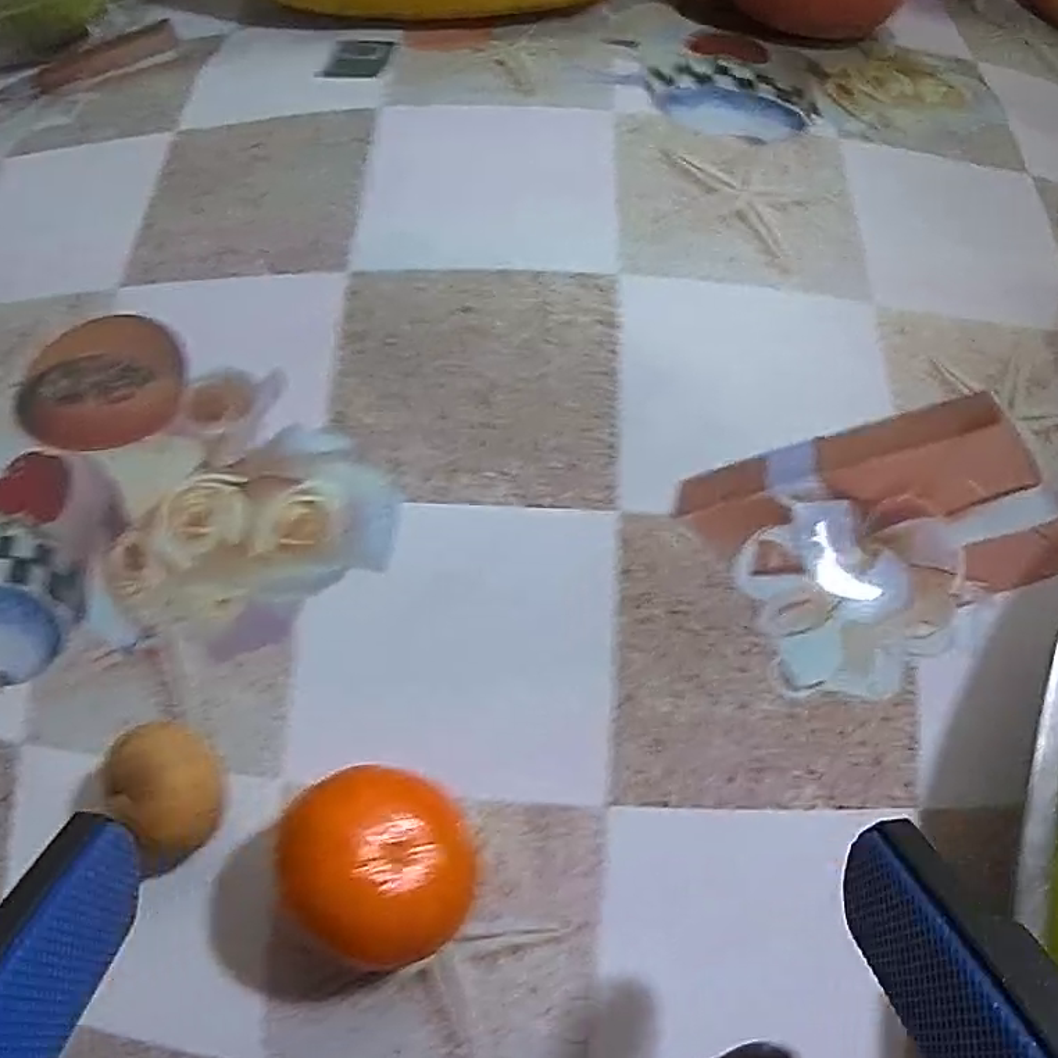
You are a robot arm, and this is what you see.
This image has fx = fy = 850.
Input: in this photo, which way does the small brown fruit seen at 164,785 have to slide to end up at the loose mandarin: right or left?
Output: right
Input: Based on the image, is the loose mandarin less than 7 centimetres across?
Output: Yes
